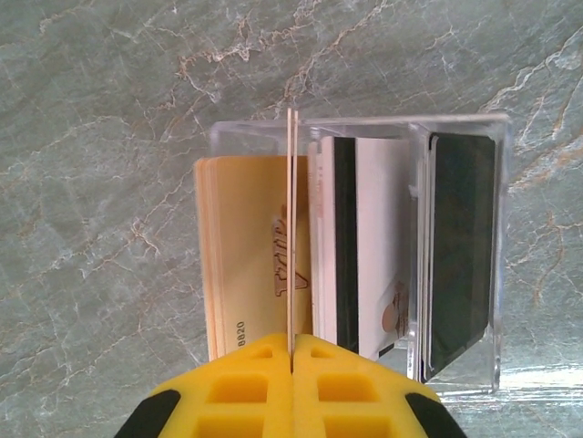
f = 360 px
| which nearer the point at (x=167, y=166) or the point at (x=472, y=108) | the point at (x=472, y=108) |
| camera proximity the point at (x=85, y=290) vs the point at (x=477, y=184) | the point at (x=477, y=184) |
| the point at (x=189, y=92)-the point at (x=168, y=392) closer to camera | the point at (x=168, y=392) |
